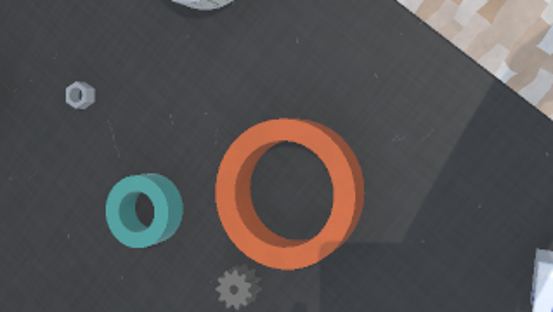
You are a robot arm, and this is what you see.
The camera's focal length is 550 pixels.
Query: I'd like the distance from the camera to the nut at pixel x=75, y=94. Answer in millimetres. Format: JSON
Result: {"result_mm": 495}
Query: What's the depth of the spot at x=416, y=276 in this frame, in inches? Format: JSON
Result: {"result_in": 15.3}
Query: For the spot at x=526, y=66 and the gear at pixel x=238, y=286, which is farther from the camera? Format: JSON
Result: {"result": "spot at x=526, y=66"}
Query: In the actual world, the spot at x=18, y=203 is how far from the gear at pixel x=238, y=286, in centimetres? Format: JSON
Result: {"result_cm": 22.4}
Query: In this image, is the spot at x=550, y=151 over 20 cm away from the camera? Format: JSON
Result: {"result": true}
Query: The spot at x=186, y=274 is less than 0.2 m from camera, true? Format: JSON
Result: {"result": false}
